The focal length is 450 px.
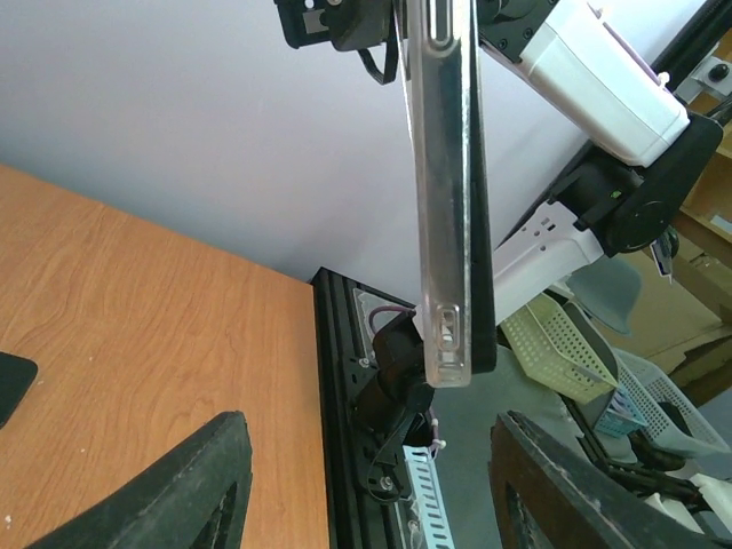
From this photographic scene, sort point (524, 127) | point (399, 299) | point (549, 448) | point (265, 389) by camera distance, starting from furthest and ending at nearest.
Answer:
1. point (399, 299)
2. point (524, 127)
3. point (265, 389)
4. point (549, 448)

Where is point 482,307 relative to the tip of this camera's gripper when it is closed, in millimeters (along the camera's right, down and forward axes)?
(26, -28, 8)

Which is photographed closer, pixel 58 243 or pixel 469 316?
pixel 469 316

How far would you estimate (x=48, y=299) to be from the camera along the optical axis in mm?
453

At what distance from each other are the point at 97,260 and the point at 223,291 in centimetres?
15.5

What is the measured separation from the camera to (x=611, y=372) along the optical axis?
98.0 cm

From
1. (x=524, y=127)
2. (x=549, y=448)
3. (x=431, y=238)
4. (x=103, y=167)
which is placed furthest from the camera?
(x=524, y=127)

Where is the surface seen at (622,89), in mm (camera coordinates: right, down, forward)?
(197, -141, 335)

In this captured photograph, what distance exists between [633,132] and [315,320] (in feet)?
1.57

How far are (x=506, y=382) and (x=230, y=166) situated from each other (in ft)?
2.03

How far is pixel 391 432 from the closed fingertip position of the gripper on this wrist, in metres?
0.47

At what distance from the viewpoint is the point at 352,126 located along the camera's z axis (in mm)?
665

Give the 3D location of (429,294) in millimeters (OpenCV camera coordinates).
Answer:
(15, 4, 99)

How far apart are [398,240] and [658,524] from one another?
2.443ft

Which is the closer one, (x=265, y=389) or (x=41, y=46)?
(x=265, y=389)

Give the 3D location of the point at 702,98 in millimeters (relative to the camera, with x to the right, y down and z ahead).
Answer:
(537, -279, 697)

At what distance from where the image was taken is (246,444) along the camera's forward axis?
0.317ft

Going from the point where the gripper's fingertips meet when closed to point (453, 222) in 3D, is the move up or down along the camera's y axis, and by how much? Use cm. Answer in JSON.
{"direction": "up", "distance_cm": 4.6}

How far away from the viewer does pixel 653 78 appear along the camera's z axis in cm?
34.6

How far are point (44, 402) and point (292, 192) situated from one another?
442mm

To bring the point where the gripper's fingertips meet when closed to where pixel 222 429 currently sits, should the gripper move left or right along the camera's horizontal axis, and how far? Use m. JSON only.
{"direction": "left", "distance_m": 0.027}

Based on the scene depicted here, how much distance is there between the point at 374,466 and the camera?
0.50 meters

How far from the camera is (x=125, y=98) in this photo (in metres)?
0.60

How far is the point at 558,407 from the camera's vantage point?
0.87 meters

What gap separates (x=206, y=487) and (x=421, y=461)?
0.53 m

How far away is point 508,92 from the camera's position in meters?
0.67

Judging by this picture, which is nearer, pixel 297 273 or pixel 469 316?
pixel 469 316
